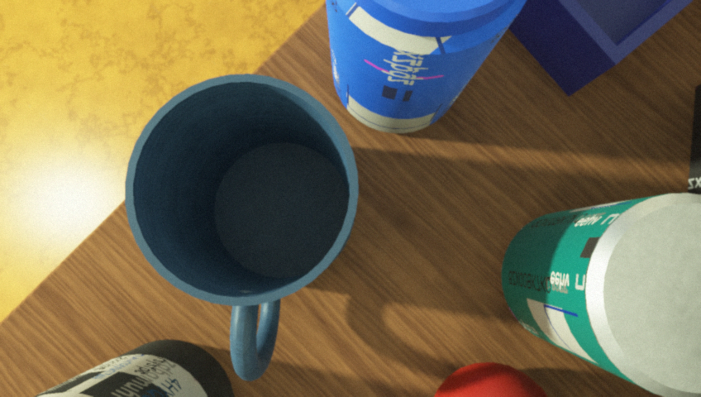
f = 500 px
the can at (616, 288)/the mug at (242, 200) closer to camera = the can
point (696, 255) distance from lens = 0.18 m
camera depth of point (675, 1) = 0.25 m
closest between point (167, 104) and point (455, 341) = point (167, 104)
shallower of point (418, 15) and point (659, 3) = point (418, 15)
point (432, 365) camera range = 0.28 m
